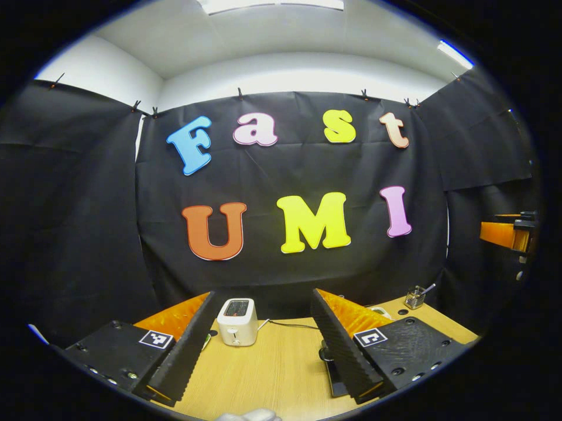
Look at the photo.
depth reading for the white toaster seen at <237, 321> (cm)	49
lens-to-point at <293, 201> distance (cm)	84
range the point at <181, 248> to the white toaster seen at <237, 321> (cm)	48
